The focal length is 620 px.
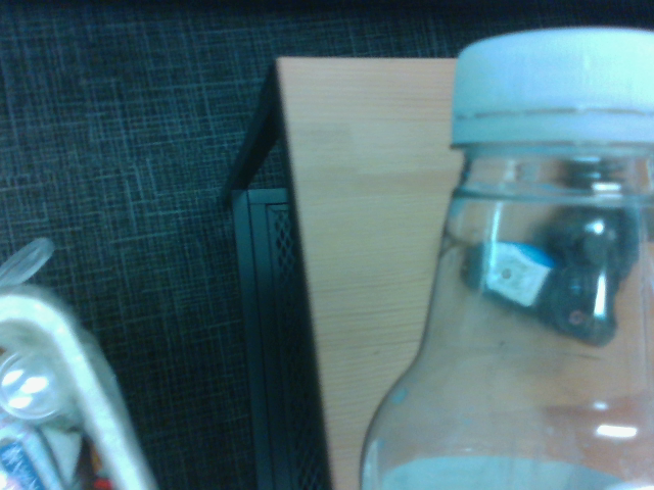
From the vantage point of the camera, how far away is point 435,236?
0.359 m

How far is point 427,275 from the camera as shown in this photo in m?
0.355
